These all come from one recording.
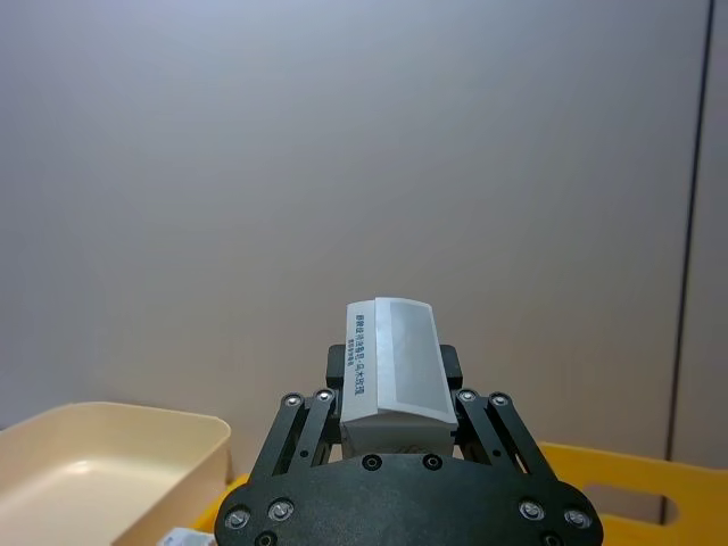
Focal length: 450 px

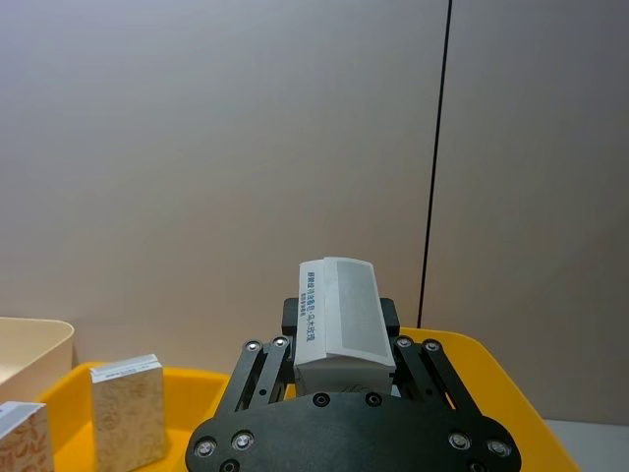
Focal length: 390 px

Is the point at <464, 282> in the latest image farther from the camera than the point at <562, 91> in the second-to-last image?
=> yes
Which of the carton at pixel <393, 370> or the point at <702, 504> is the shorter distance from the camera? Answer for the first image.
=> the carton at pixel <393, 370>
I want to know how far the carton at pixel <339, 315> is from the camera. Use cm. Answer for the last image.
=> approx. 14.9 cm
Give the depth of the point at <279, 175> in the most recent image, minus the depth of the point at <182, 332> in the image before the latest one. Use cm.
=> -7.2 cm
